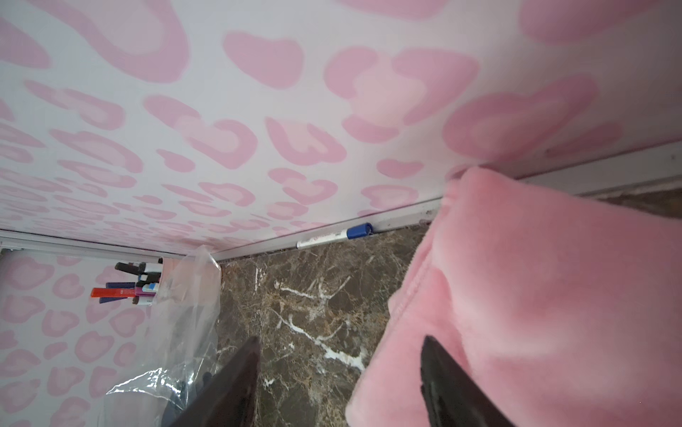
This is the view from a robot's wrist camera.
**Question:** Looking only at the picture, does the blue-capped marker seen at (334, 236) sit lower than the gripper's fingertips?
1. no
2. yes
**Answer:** 1. no

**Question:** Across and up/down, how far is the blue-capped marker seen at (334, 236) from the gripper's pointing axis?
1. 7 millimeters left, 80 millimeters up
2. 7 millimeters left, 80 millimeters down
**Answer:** 2. 7 millimeters left, 80 millimeters down

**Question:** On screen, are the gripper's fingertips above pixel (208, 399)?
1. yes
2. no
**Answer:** 1. yes

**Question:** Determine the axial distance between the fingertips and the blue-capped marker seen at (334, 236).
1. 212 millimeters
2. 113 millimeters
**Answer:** 1. 212 millimeters

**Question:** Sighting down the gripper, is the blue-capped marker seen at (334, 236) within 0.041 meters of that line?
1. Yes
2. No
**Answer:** 2. No

